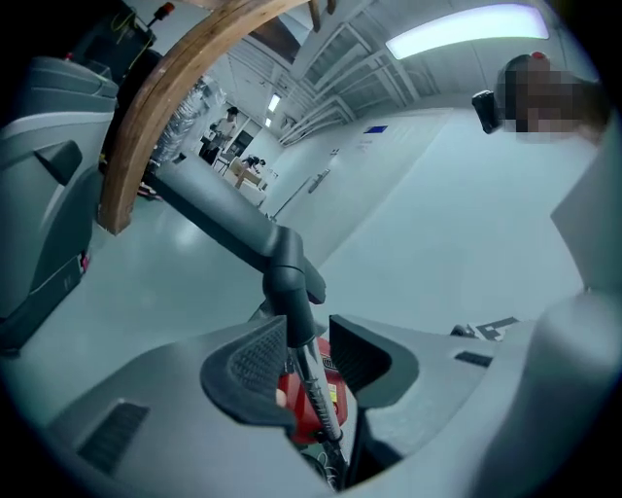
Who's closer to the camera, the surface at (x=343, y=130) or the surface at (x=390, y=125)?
surface at (x=390, y=125)
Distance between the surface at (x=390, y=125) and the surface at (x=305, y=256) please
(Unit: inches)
60.7
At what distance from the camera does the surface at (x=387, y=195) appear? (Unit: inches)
33.2
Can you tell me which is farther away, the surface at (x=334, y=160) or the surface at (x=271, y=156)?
surface at (x=271, y=156)
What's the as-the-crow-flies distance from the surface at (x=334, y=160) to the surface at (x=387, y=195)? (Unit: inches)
39.8
